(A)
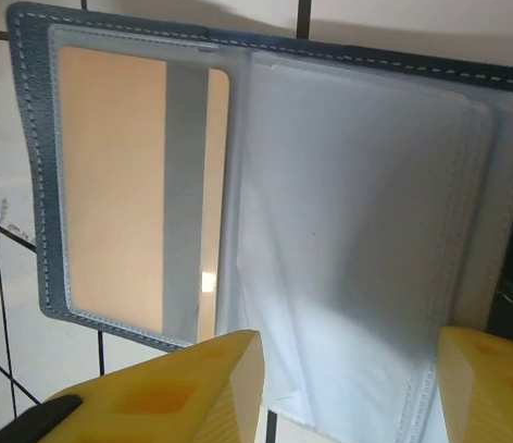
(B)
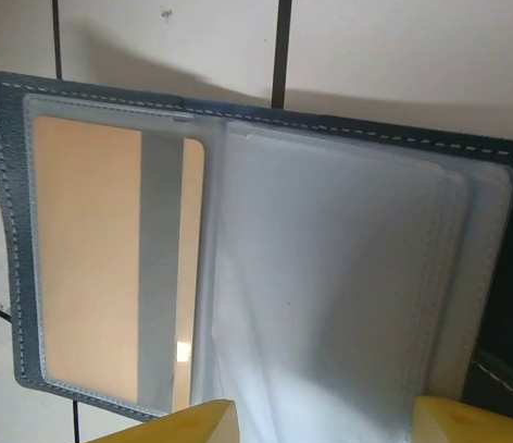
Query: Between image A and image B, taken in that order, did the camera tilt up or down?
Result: up
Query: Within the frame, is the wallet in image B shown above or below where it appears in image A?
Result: below
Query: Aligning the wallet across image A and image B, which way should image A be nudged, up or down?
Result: down
